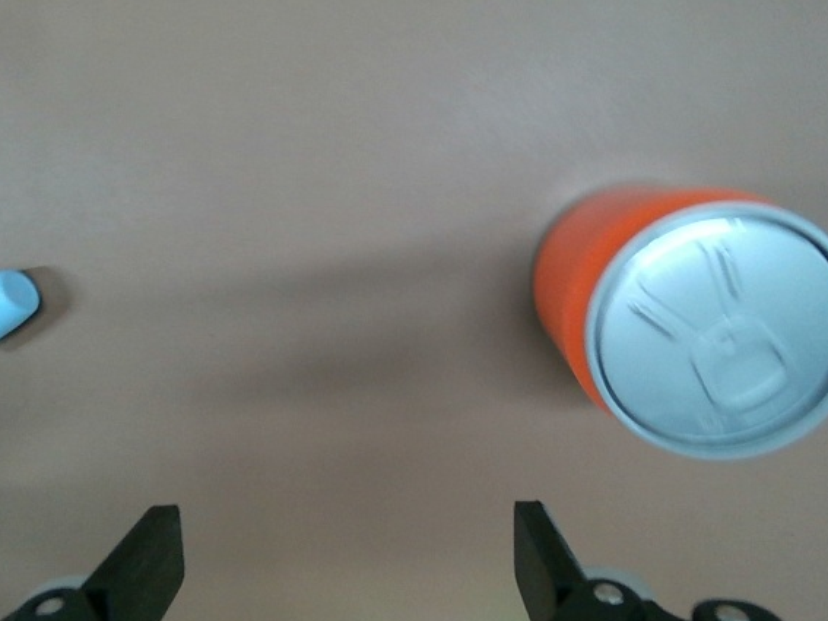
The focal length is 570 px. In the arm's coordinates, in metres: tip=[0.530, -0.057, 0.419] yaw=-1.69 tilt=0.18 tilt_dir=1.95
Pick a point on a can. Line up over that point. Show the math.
Can: pixel (692, 306)
Spot straight below the gripper: (437, 279)
Offset right in the image ≈ 0.173 m
Offset up in the image ≈ 0.018 m (as if seen from straight overhead; perspective puts the point's pixel below the landing spot)
Image right, in the arm's axes = (cos(yaw), sin(yaw)) = (cos(-1.69), sin(-1.69)) = (-0.119, -0.993)
Image up, in the arm's axes = (-sin(yaw), cos(yaw)) = (0.993, -0.119)
Move = offset right * image right + offset up * image up = 0.173 * (-0.119, -0.993) + 0.018 * (0.993, -0.119) = (-0.003, -0.174) m
New position = tip + move = (0.530, -0.057) + (-0.003, -0.174) = (0.527, -0.231) m
Distance to move = sqrt((-0.003)^2 + (-0.174)^2) = 0.174 m
Lined up already (within 0.02 m)? 0.174 >= 0.02, so no
